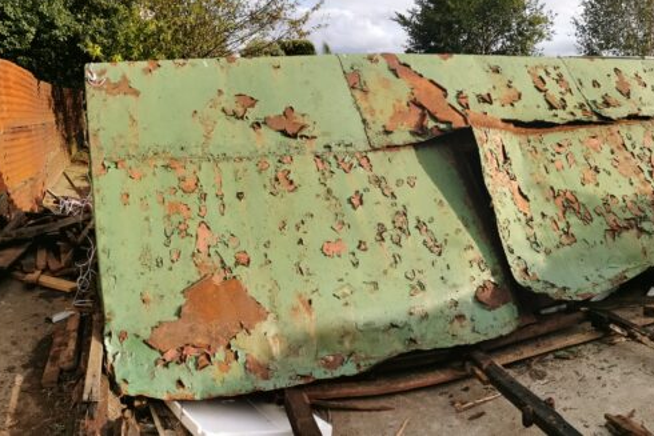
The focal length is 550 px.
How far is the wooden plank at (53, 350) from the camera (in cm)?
306.6
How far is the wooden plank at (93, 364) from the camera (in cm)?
255.5
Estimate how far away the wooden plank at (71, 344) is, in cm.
307.3
